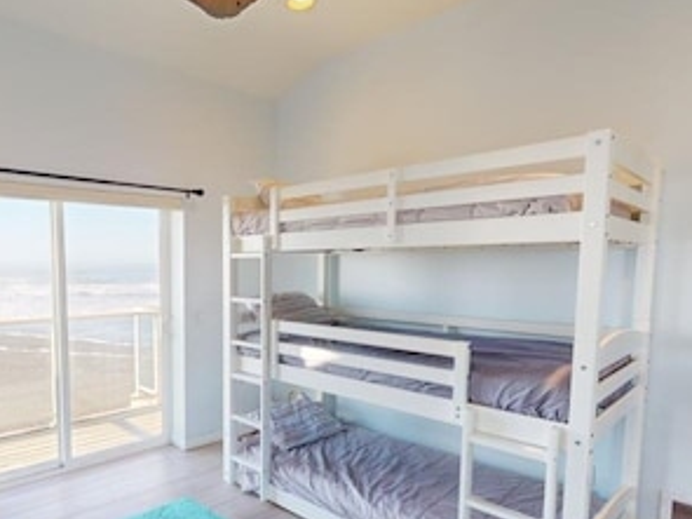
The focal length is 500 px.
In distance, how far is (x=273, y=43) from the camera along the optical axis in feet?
11.2

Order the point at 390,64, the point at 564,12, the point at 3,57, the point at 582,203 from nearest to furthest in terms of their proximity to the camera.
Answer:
1. the point at 582,203
2. the point at 3,57
3. the point at 564,12
4. the point at 390,64

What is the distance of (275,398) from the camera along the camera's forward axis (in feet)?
12.5

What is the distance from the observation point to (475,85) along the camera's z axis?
10.7 feet

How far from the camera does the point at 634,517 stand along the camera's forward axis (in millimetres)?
2758

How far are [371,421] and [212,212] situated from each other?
6.21 feet

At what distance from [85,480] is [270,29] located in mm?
3091

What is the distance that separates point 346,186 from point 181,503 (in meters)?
1.95

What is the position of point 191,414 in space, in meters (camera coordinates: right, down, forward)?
(-1.18, 1.16, 3.49)

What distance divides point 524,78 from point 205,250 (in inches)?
85.9

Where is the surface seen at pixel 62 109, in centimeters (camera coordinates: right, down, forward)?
(-171, -90, 275)

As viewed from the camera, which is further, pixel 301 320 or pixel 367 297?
pixel 367 297

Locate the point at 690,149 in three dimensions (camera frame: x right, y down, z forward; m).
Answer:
(1.41, -0.45, 2.72)

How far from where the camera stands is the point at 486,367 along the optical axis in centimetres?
229

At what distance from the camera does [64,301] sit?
2901 millimetres

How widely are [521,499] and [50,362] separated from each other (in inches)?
111

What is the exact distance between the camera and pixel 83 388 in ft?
10.3

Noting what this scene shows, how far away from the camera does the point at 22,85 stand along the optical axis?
257 cm

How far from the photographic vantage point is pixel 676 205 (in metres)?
2.73

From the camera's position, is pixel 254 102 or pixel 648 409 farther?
pixel 254 102

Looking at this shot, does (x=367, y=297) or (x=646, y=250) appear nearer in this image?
(x=646, y=250)

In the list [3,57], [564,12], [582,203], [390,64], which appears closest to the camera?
[582,203]

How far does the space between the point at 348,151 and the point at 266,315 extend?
149cm
